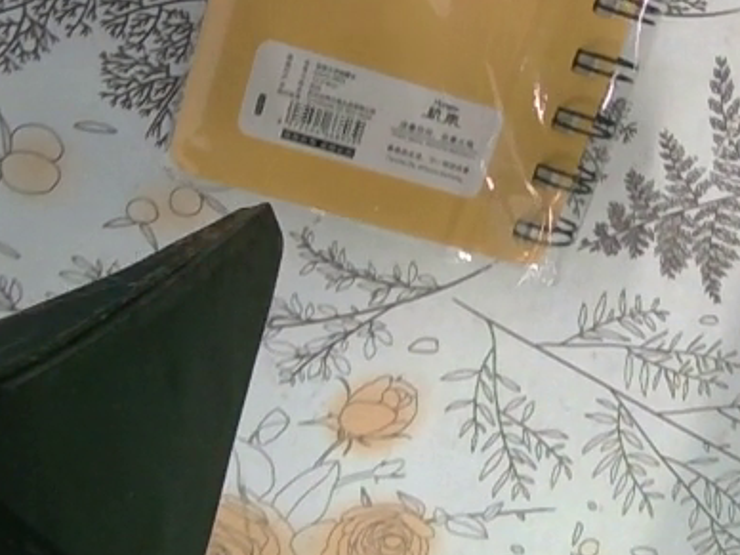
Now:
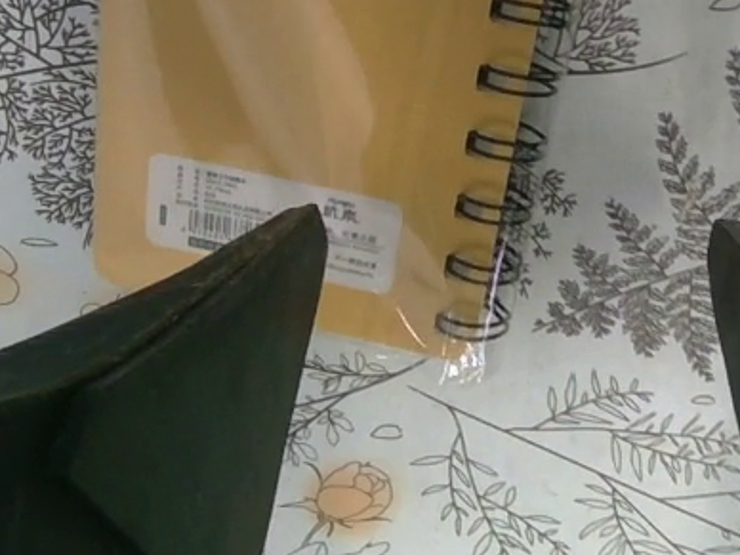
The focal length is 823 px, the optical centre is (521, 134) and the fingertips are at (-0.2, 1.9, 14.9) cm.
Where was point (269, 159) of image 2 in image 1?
[386, 56]
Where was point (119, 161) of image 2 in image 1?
[224, 44]
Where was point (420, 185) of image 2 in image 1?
[524, 96]
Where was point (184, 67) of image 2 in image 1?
out of view
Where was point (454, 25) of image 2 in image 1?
out of view
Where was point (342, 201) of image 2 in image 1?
[448, 104]
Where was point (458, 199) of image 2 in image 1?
[557, 111]
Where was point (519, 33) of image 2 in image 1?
out of view
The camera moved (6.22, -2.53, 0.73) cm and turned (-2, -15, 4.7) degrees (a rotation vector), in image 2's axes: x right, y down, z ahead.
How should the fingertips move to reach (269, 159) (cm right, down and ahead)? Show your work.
In image 1: (386, 56)
Lens distortion: small
With the camera's turn undone = (386, 56) rotated by (2, 15, -4.7) degrees = (596, 30)
Parallax in x = 596 - 269 = 327 px
Pixels from centre = 596 - 521 = 75 px
Depth = (focal length * move right - pixels from centre * move ahead) / parallax = (823 * 6.22 - 75 * 0.73) / 327 = (5119.06 - 54.75) / 327 = 5064.31 / 327 = 15.5 cm
Right of the camera = (x - centre x) * depth / focal length = (269 - 521) * 15.5 / 823 = -4.7 cm
Down from the camera = (y - centre y) * depth / focal length = (159 - 134) * 15.5 / 823 = 0.5 cm
From the fingertips = (right, down, depth) - fingertips = (-4.7, 0.5, 15.5) - (-0.2, 1.9, 14.9) = (-4.5, -1.4, 0.6) cm
Between the fingers? maybe
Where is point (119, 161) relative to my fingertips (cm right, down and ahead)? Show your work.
In image 1: (224, 44)
Lens distortion: small
With the camera's turn undone = (224, 44) rotated by (2, 15, -4.7) degrees = (443, 35)
Parallax in x = 443 - 119 = 324 px
Pixels from centre = 443 - 521 = -78 px
Depth = (focal length * move right - pixels from centre * move ahead) / parallax = (823 * 6.22 - (-78) * 0.73) / 324 = (5119.06 - (-56.94)) / 324 = 5176 / 324 = 16.0 cm
Right of the camera = (x - centre x) * depth / focal length = (119 - 521) * 16.0 / 823 = -7.8 cm
Down from the camera = (y - centre y) * depth / focal length = (161 - 134) * 16.0 / 823 = 0.5 cm
From the fingertips = (right, down, depth) - fingertips = (-7.8, 0.5, 16.0) - (-0.2, 1.9, 14.9) = (-7.6, -1.4, 1.1) cm
Between the fingers? no
